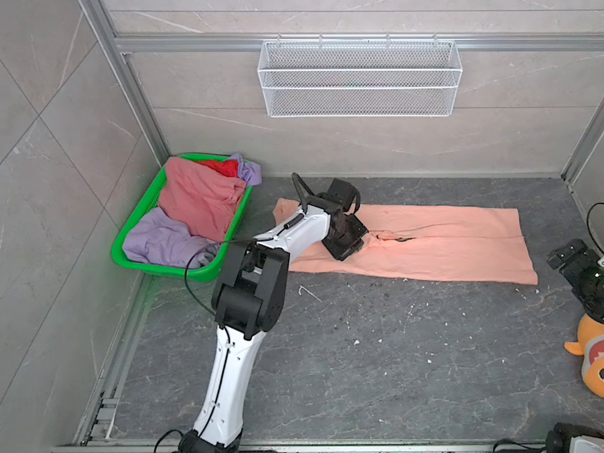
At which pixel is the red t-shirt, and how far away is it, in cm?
(227, 167), 108.2 cm
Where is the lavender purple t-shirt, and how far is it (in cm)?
(160, 239), 100.3 cm
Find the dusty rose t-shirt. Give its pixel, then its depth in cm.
(207, 198), 106.0 cm
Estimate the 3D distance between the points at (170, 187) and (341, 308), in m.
0.551
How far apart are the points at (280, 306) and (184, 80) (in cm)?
67.7
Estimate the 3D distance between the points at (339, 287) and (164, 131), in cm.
65.3
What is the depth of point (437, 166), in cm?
124.1
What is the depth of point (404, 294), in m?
0.984
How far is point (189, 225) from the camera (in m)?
1.052
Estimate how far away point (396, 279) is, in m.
1.008
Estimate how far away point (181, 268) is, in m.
0.948
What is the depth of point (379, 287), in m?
0.993
